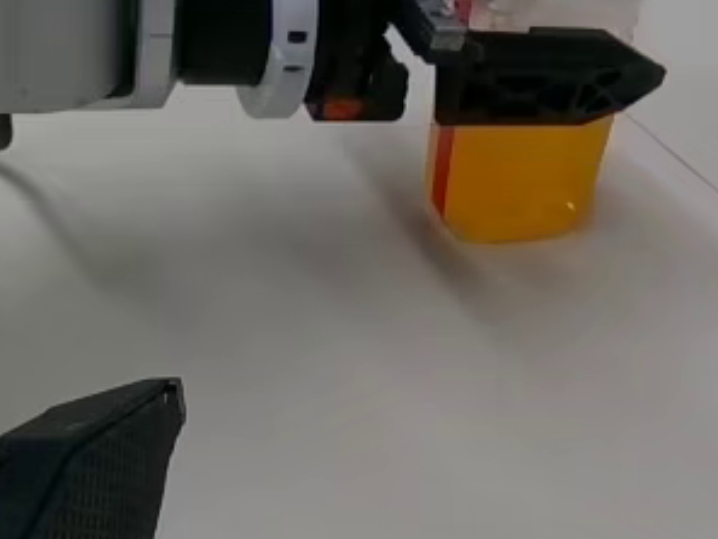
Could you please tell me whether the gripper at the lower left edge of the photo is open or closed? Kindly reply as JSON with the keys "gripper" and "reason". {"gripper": "unclear", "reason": "Only one dark finger is visible at the lower left edge, so its opening can't be judged."}
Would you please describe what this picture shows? A robot arm with a black gripper reaches across a pale surface in front of a yellow-orange object with a red stripe, while part of another dark, textured gripper finger shows at the lower left.
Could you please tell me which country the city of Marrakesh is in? Marrakesh is in Morocco.
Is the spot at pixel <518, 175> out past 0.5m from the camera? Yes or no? No.
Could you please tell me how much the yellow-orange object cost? I'm sorry, but the photo can't show what it cost.
